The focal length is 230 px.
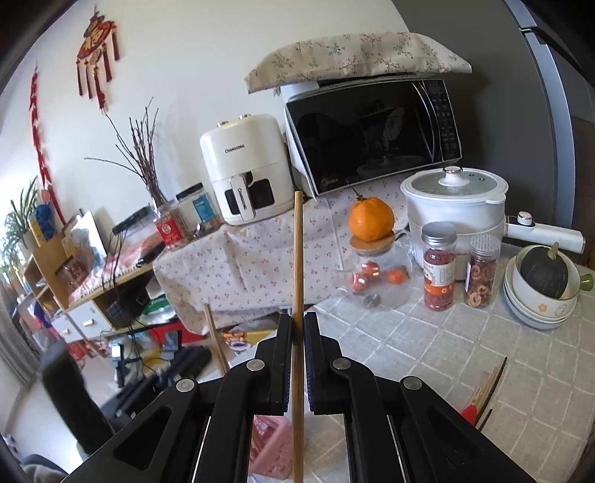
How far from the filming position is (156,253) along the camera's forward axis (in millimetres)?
684

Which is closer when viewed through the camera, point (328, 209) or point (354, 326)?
point (354, 326)

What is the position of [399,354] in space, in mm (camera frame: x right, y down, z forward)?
(154, 143, 308)

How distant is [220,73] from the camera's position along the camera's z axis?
1.970ft

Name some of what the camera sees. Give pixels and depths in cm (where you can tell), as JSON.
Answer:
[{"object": "squash", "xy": [543, 290]}, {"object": "microwave", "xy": [372, 134], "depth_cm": 47.1}, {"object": "white pot", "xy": [454, 201], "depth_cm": 29.4}, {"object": "grey checked tablecloth", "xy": [428, 353], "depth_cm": 28.8}, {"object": "single wooden chopstick", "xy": [298, 260]}]

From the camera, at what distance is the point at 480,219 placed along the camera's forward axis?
28.6cm

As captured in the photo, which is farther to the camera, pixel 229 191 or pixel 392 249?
pixel 229 191

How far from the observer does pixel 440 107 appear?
41.4 cm

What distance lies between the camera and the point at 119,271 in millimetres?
691

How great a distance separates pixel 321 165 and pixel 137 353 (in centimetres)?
115.1

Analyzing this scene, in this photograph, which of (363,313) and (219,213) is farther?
(219,213)

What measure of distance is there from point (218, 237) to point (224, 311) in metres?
0.240

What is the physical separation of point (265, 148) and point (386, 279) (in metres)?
0.438

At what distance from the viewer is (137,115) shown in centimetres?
62.7

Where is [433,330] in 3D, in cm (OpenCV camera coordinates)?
(21.9, 11.3, 31.8)

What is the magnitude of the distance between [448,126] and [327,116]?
0.340m

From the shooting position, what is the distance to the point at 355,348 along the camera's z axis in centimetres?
35.0

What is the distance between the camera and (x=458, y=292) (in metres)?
0.356
